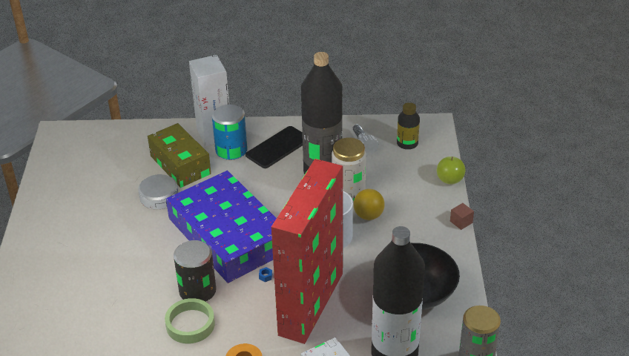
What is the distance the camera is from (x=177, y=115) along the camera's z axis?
3563 mm

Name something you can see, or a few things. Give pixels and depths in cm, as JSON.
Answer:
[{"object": "bottle", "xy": [397, 297], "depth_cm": 175.4}, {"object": "box", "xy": [225, 224], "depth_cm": 210.1}]

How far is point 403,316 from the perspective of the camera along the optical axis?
70.31 inches

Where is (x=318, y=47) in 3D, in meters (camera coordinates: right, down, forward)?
(0.015, -0.492, 3.867)

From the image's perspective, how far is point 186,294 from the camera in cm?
200.1

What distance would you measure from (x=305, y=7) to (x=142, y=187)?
201.1 cm

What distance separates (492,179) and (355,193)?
1.17 m

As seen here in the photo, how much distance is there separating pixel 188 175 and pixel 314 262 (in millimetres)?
519

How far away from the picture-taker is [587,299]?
9.463 ft

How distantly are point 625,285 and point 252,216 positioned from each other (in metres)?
1.32

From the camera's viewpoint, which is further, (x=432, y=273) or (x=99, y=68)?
(x=99, y=68)

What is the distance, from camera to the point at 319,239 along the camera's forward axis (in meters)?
1.86

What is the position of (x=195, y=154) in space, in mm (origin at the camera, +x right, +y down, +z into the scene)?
(-264, -52, 2270)

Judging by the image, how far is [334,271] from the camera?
2.01 metres

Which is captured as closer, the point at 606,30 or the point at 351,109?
the point at 351,109

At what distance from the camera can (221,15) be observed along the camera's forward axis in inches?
159.59

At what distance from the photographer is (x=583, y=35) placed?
3902mm

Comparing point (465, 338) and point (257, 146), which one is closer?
point (465, 338)
